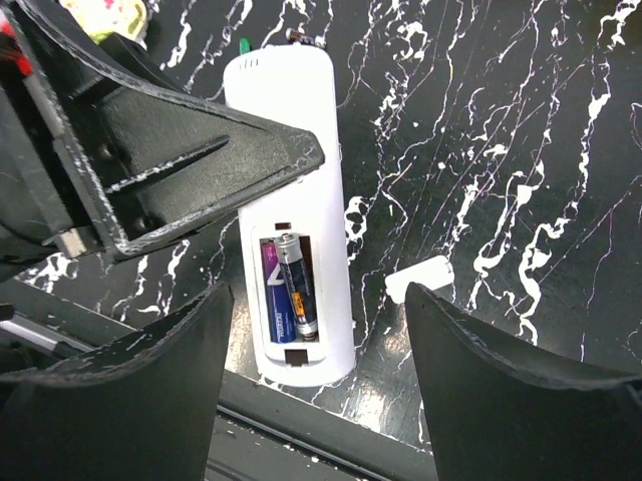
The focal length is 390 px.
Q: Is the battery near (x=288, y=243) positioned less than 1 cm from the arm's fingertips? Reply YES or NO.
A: NO
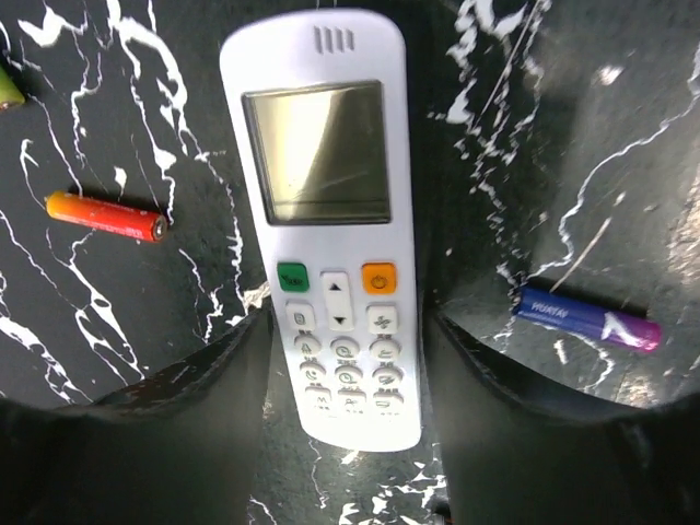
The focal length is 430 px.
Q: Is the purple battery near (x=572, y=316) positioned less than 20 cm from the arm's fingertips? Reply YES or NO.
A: YES
